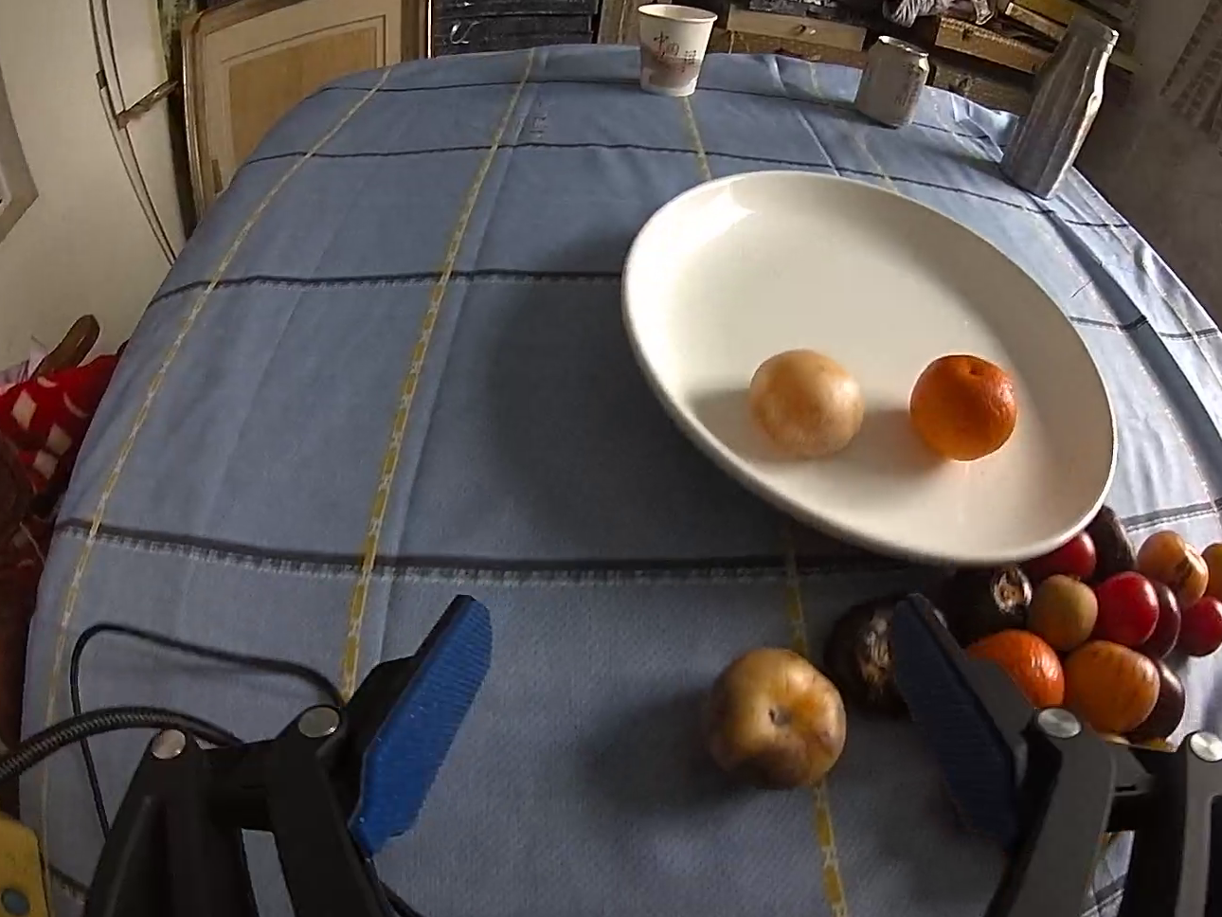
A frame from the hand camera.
The paper cup near (673, 34) sits 42.5 cm from the camera.
A gripper closing on the tan round fruit near (803, 398) needs an opening of about 4.5 cm.
By my estimate, the white plate near (745, 270) is 30.1 cm from the camera.
The camera is separated from the can near (893, 78) by 46.9 cm.
